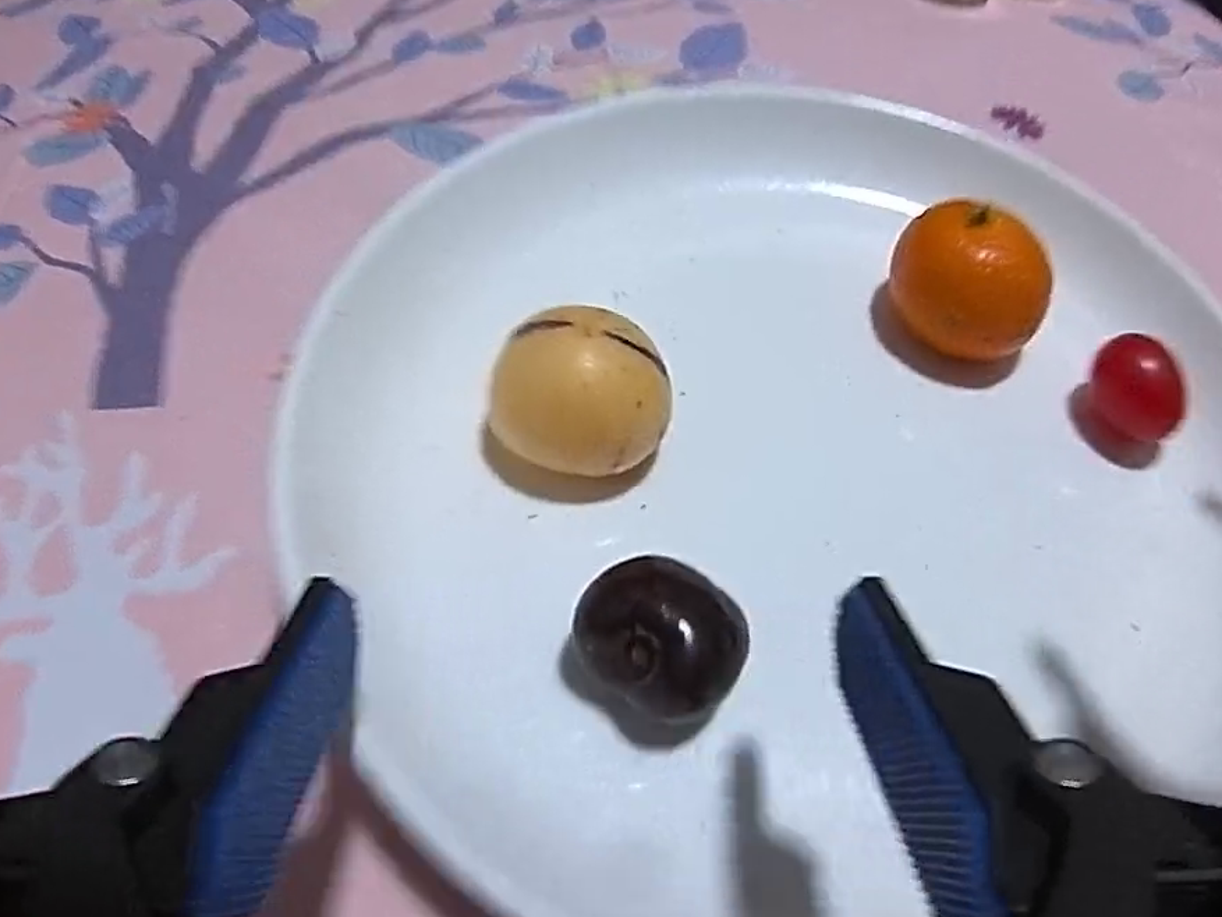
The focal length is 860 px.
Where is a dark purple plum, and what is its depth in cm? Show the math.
Position in the image: (659, 650)
Opposite edges: (586, 590), (731, 681)
Apparent span = √((731 - 586)² + (681 - 590)²) = 171 px
Actual span ≈ 3.1 cm
Distance = focal length · actual span / apparent span = 860 · 3.1 / 171 = 15.6 cm
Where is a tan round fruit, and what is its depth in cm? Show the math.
Position in the image: (580, 400)
Opposite edges: (494, 365), (670, 419)
Apparent span = √((670 - 494)² + (419 - 365)²) = 184 px
Actual span ≈ 4.0 cm
Distance = focal length · actual span / apparent span = 860 · 4.0 / 184 = 18.7 cm
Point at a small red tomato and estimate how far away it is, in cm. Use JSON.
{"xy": [1137, 393], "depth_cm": 18.9}
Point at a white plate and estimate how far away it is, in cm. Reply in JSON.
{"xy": [1095, 633], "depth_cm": 17.1}
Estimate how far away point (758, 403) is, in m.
0.216
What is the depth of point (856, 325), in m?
0.235
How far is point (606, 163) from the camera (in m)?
0.250
